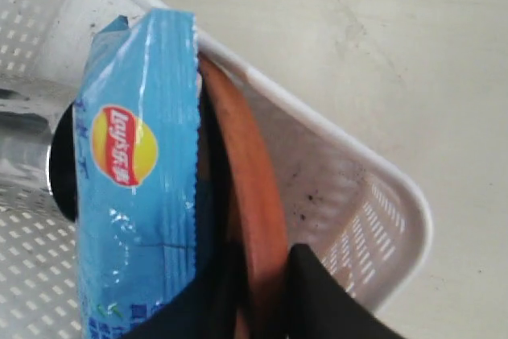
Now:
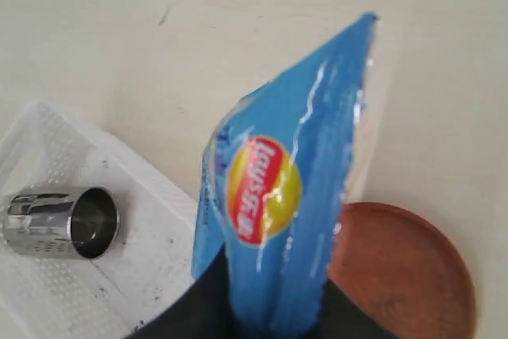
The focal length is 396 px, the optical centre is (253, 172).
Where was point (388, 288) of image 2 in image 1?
out of view
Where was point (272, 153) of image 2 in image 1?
moved
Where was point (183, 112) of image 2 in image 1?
out of view
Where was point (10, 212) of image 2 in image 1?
out of view
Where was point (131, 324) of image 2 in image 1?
hidden
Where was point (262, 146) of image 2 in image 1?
moved
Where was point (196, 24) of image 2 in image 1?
out of view
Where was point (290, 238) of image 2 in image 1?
moved
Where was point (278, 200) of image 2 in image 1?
moved
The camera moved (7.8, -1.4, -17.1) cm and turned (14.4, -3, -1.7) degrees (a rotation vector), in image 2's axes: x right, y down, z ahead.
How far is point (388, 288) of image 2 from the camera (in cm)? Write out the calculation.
Same point in image 1: out of view, so can't triangulate
Depth by eye ≈ 30.8 cm
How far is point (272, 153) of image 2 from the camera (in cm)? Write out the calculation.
Same point in image 1: it moved, so can't triangulate
Depth by eye ≈ 8.5 cm
